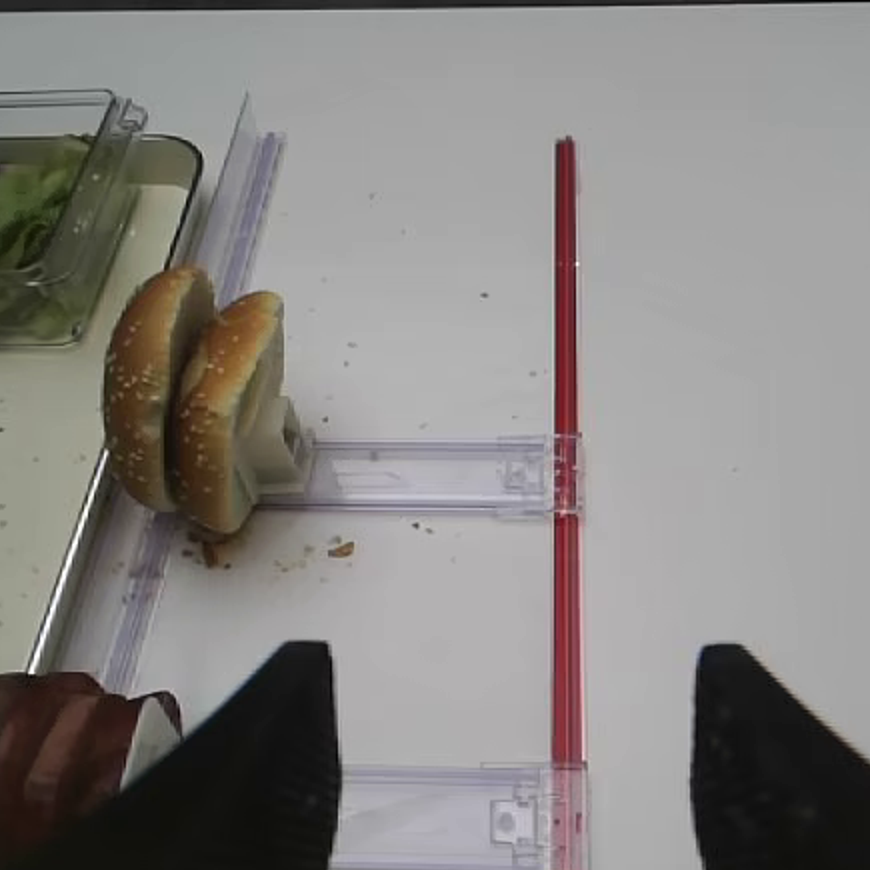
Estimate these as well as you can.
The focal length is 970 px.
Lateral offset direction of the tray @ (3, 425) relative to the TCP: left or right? left
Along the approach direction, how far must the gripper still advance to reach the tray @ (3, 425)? 11.6 inches
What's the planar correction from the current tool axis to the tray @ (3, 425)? left: 8.5 inches / down: 2.8 inches
